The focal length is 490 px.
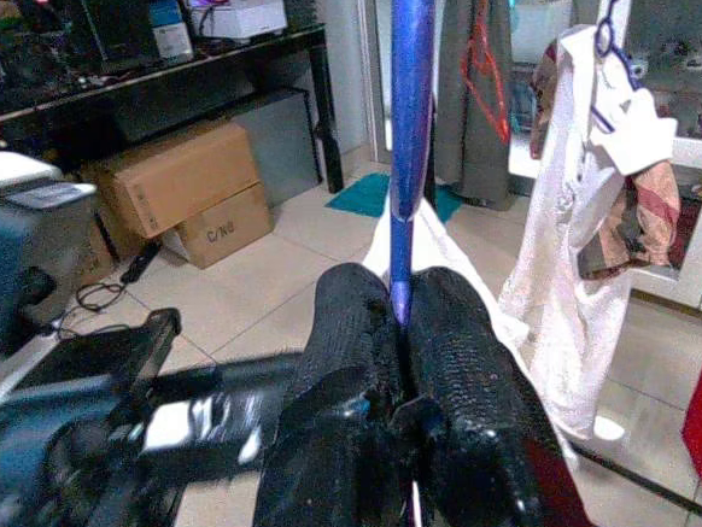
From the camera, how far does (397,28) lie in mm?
69

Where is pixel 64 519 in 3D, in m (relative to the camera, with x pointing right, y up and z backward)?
(-0.074, -0.066, -0.127)

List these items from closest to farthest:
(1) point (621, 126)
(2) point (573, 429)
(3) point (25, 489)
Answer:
1. (3) point (25, 489)
2. (1) point (621, 126)
3. (2) point (573, 429)

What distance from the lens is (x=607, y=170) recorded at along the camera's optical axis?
0.547 meters

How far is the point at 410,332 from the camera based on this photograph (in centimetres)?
7.8

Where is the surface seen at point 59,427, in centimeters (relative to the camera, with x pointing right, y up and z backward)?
(-7.6, -4.3, -12.9)

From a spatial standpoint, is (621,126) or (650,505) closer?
(621,126)

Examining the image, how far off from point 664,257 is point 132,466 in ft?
1.803

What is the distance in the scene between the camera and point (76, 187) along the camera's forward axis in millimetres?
141

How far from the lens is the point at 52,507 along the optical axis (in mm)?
126

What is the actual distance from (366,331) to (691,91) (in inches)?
48.37

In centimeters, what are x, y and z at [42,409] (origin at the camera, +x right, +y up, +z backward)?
(-8.2, -3.9, -13.0)

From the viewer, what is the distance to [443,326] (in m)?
0.073

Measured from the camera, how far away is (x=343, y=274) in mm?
94

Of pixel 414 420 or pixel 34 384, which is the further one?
pixel 34 384

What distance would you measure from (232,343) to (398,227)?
1290 millimetres

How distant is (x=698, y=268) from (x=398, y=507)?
1.286 metres

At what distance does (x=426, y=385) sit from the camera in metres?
0.066

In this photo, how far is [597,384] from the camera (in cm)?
71.5

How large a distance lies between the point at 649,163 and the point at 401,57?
1.752ft

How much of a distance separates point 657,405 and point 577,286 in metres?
0.550

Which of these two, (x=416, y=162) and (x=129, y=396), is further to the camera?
(x=129, y=396)

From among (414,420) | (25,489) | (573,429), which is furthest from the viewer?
(573,429)
